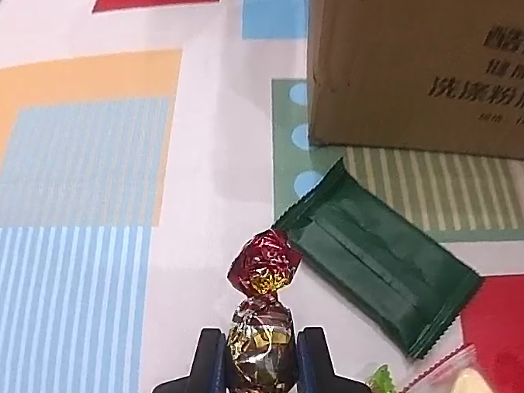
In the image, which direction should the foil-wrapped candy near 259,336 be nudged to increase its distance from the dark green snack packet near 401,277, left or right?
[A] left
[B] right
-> A
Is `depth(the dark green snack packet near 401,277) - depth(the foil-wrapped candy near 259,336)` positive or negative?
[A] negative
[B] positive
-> B
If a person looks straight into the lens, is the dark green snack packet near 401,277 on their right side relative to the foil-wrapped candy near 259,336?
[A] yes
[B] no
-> B
